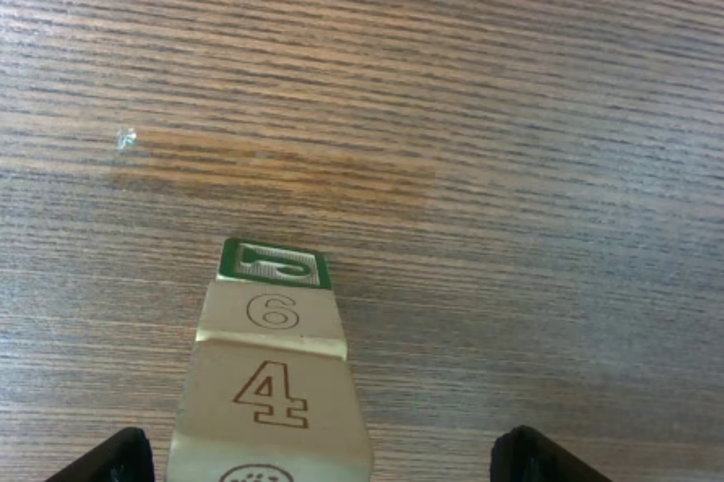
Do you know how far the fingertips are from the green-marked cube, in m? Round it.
0.06
